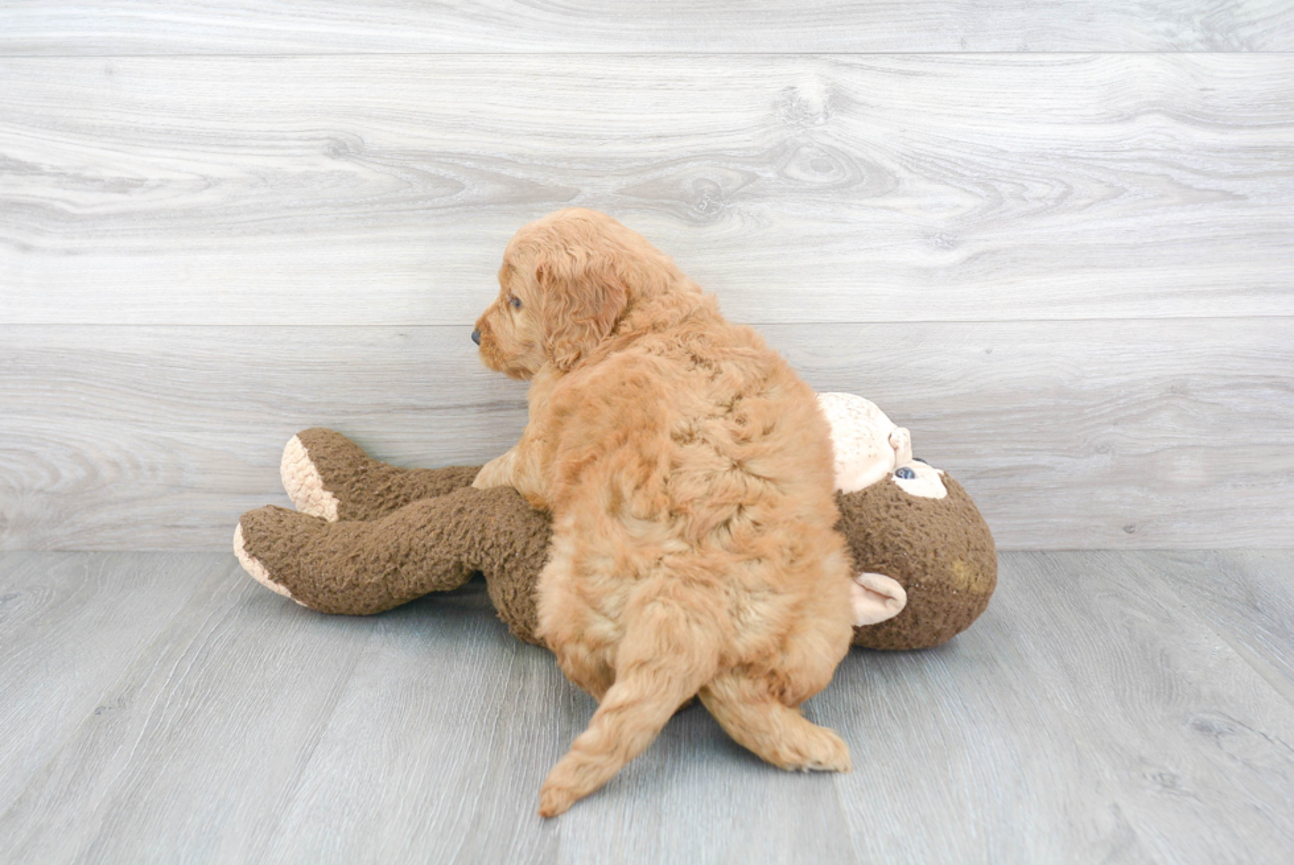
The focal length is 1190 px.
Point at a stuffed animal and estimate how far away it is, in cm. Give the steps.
Position in the image: (509, 536)
Endpoints: (239, 531), (989, 536)
Apparent span = √((989 − 239)² + (536 − 531)²) = 750 px
Real span ≈ 47.0 cm
Depth = focal length × real span ÷ apparent span = 1190 × 47.0 ÷ 750 = 74.6 cm
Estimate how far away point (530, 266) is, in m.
0.694
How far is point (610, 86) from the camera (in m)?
0.800
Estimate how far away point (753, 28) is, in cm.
79.4
